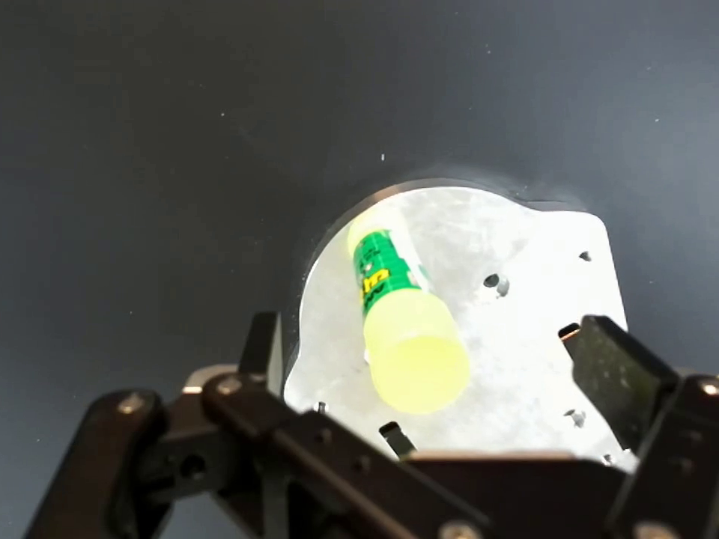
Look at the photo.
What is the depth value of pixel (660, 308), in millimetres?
The depth is 323mm.

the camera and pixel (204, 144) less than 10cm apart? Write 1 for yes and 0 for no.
0

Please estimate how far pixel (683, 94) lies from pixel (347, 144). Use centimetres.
It's about 16.6cm.

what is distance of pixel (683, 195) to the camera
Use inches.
11.8in.

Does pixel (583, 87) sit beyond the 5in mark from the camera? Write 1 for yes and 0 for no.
1

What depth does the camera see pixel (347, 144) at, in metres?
Roughly 0.274m from the viewpoint.

